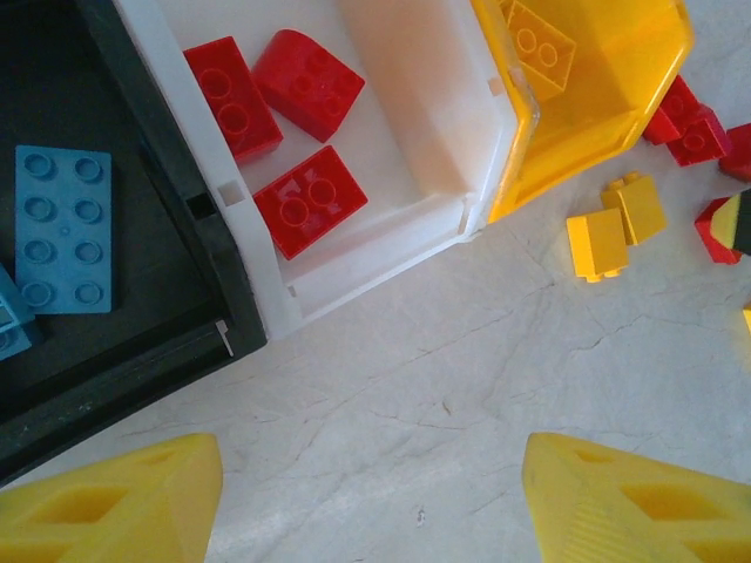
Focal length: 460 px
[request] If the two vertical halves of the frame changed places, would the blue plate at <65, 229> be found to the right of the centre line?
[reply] yes
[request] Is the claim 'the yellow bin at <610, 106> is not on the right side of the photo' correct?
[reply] no
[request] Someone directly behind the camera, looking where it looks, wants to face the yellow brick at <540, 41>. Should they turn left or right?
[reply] right
